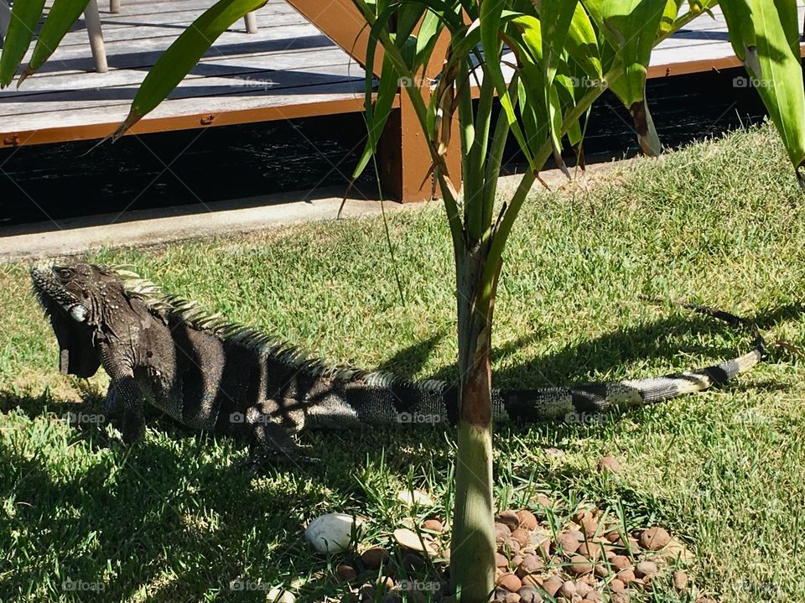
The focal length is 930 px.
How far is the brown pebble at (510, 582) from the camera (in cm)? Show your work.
Opposite edges: (499, 578), (521, 586)
Real size ≈ 7.0 cm
Apparent size = √((521 − 499)² + (586 − 578)²) = 23 px
Depth = focal length × real size / apparent size = 930 × 7.0 / 23 = 283.0 cm
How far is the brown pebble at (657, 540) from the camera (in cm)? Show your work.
Opposite edges: (639, 538), (671, 538)
Real size ≈ 10.0 cm
Apparent size = 671 − 639 = 32 px
Depth = focal length × real size / apparent size = 930 × 10.0 / 32 = 290.6 cm
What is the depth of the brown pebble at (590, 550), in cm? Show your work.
Opposite edges: (576, 552), (601, 552)
Real size ≈ 7.6 cm
Apparent size = 601 − 576 = 25 px
Depth = focal length × real size / apparent size = 930 × 7.6 / 25 = 282.7 cm
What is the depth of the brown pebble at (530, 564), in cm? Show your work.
Opposite edges: (518, 566), (543, 566)
Real size ≈ 7.6 cm
Apparent size = 543 − 518 = 25 px
Depth = focal length × real size / apparent size = 930 × 7.6 / 25 = 282.7 cm
